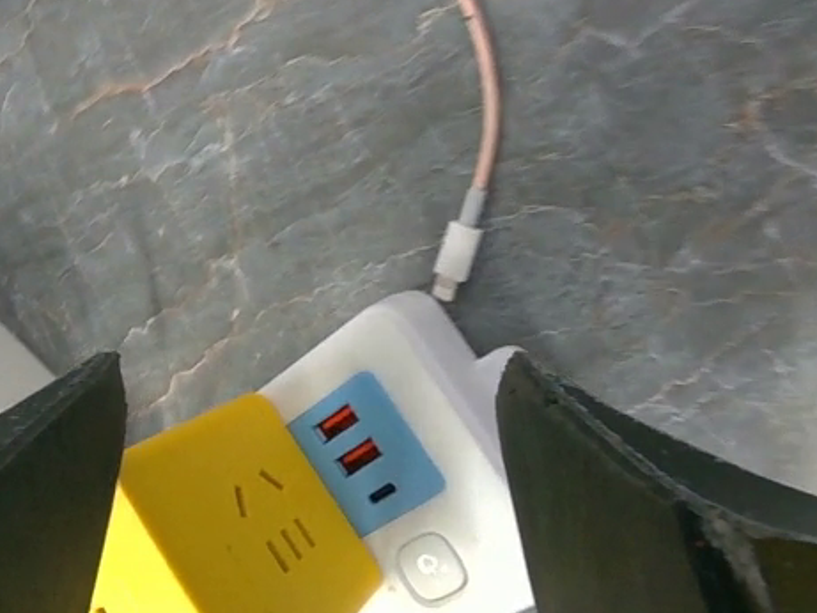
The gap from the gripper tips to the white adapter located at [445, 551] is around 6.5 centimeters.
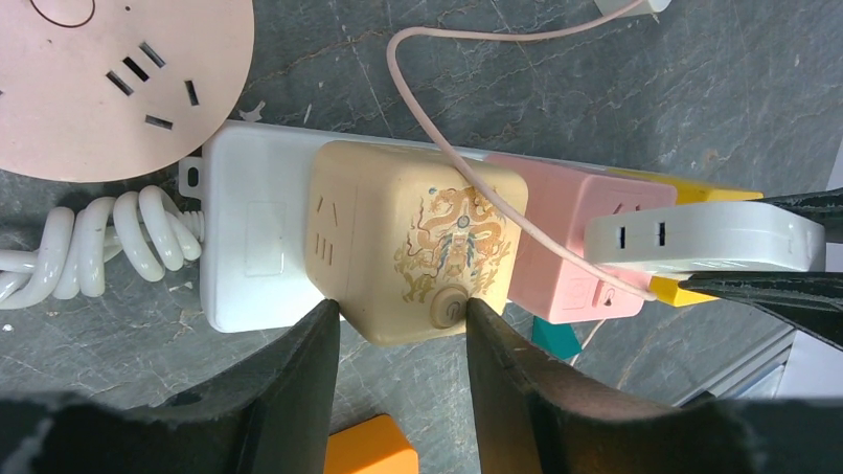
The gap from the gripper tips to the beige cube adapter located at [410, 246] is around 2.9 centimeters.
